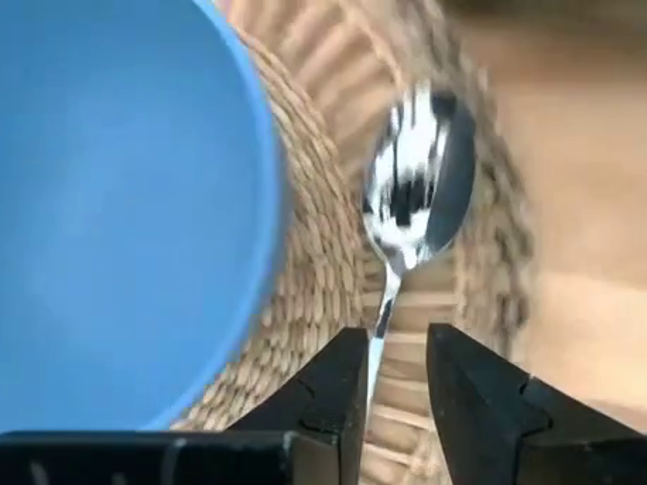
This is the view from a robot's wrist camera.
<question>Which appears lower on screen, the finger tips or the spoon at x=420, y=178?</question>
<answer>In the frame, the finger tips appear lower than the spoon at x=420, y=178.</answer>
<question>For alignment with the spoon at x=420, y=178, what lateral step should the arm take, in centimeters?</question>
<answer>Measured sideways from the fingers, the position of the spoon at x=420, y=178 is 1.1 cm right.</answer>
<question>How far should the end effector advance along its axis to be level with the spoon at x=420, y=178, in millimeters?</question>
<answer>Measured along the approach axis, the fingertips are short of the spoon at x=420, y=178 by 63 mm.</answer>
